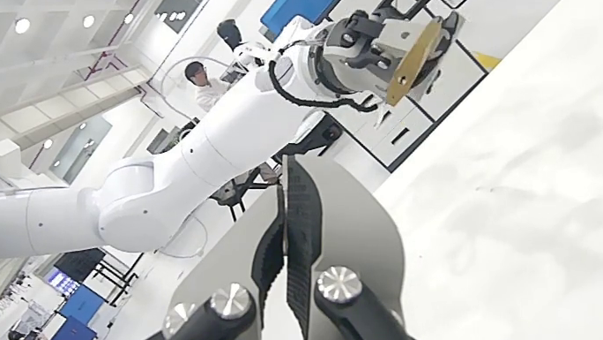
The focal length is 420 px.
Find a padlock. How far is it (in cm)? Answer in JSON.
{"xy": [411, 64], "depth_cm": 26.7}
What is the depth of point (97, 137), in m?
6.311
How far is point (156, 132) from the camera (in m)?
6.338
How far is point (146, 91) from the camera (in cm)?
631.9
